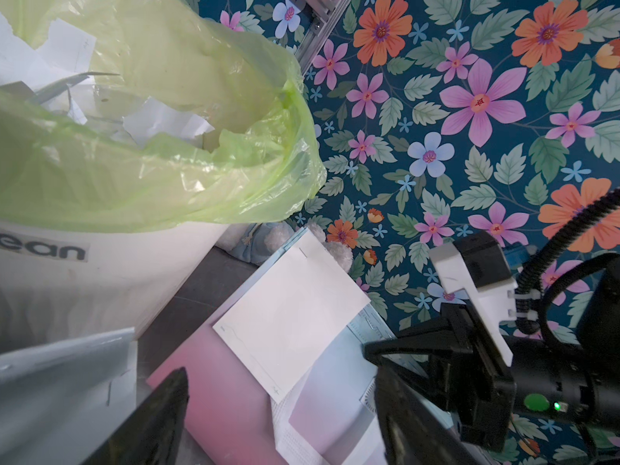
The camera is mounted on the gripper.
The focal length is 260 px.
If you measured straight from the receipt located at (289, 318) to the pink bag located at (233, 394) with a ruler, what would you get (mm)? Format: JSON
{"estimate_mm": 74}

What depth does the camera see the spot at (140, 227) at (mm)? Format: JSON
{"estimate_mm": 117}

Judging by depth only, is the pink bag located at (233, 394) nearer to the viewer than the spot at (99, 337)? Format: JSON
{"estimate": false}

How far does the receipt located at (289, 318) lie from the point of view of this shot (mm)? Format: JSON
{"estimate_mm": 228}

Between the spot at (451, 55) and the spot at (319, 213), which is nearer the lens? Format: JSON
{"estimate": "spot at (451, 55)"}

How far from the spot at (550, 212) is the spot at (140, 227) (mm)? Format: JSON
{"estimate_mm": 668}

